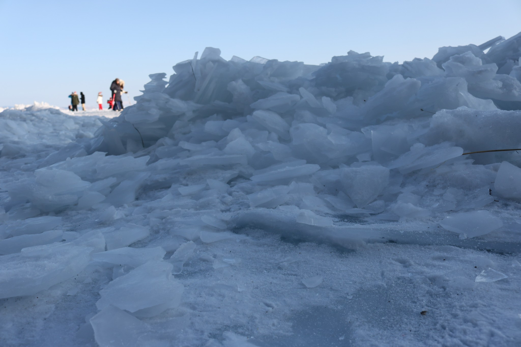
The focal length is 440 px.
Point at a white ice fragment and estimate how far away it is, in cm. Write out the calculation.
Location: (144, 290)
Edges: (96, 303), (182, 285)
Size in pixels = √((182 - 96)² + (303 - 285)²) = 88 px
Physical size ≈ 30.0 cm
Depth = focal length × physical size / size in pixels = 440 × 30.0 / 88 = 150.0 cm
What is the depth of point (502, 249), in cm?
175.3
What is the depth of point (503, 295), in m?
1.459
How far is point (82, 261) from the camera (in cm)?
176.7
